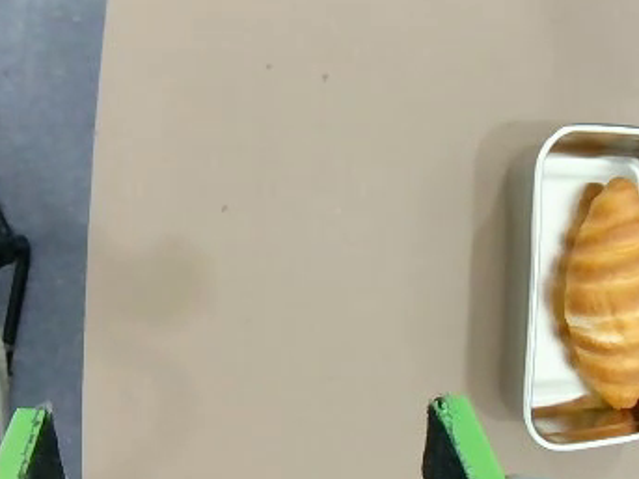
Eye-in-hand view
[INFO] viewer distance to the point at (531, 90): 41 cm
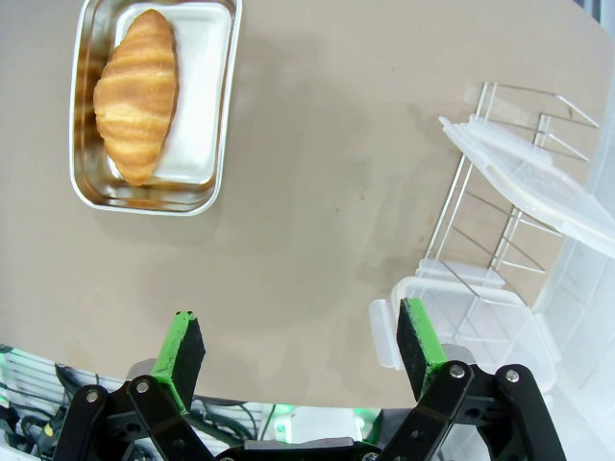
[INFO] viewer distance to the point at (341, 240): 33 cm
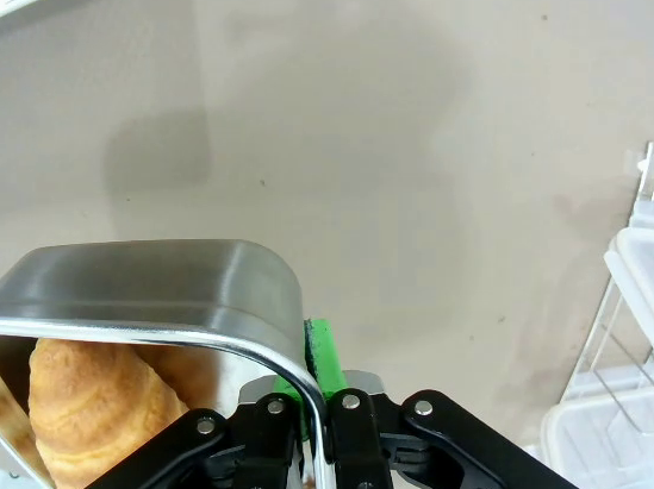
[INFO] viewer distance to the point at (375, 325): 28 cm
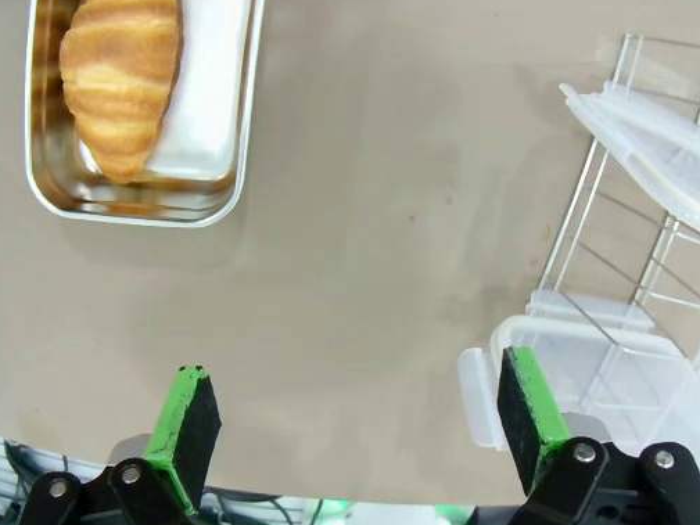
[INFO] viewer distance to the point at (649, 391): 31 cm
